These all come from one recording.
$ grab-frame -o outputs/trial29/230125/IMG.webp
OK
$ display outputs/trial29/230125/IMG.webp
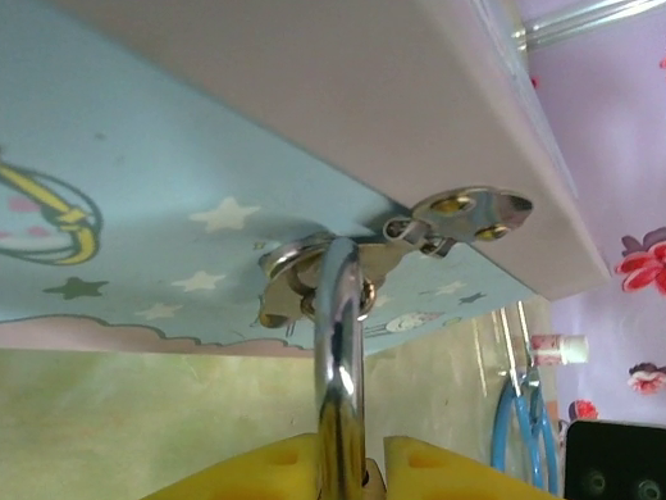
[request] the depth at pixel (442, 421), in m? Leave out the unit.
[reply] 0.278
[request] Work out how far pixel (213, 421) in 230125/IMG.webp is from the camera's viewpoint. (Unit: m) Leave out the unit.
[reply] 0.142
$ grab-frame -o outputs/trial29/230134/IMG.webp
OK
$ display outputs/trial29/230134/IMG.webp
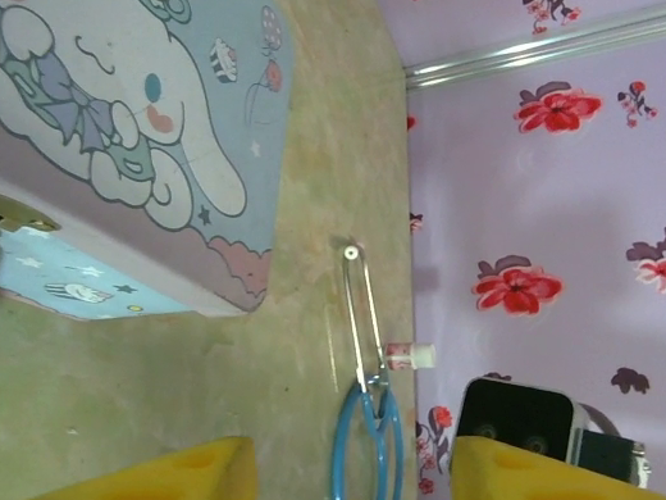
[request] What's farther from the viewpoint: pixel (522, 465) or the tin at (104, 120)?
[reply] tin at (104, 120)
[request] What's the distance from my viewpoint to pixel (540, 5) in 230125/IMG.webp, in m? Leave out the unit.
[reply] 0.699
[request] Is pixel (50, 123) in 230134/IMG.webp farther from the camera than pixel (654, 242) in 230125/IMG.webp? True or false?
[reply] false
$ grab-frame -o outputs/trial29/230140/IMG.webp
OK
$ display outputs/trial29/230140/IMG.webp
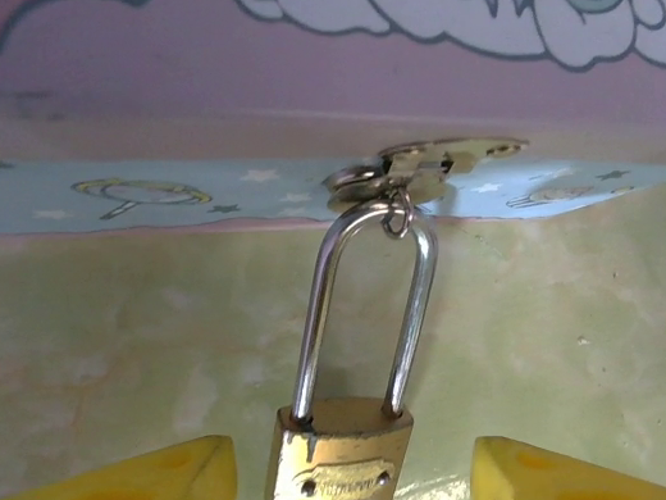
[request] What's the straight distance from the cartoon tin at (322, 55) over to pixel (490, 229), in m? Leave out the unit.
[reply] 0.106
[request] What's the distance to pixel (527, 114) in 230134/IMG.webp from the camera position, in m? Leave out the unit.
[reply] 0.763
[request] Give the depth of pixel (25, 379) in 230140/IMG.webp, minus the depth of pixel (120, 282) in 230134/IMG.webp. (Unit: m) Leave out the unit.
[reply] -0.042
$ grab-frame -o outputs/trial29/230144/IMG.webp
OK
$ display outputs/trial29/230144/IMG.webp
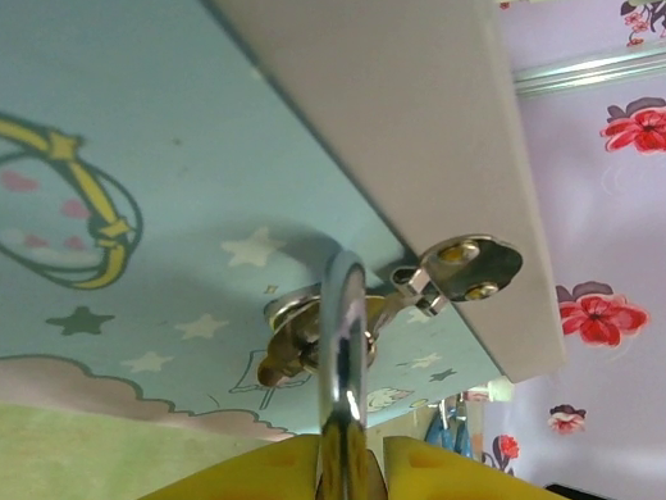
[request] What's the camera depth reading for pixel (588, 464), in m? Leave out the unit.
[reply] 0.602
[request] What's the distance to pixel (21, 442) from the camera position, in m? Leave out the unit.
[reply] 0.119
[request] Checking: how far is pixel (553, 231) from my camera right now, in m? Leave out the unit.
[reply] 0.708
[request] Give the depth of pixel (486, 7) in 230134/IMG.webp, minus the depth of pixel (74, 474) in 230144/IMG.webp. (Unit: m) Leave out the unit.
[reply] 0.579
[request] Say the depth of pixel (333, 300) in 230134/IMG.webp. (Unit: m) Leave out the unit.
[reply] 0.423
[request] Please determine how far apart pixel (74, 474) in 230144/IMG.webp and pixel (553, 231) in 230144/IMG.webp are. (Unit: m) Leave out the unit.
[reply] 0.699
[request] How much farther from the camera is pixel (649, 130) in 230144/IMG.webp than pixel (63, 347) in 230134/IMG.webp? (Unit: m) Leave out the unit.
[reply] 0.507
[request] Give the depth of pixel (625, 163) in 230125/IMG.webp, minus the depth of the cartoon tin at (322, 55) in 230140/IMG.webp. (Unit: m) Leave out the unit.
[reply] 0.595
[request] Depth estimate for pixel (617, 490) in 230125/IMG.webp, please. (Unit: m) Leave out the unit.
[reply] 0.158
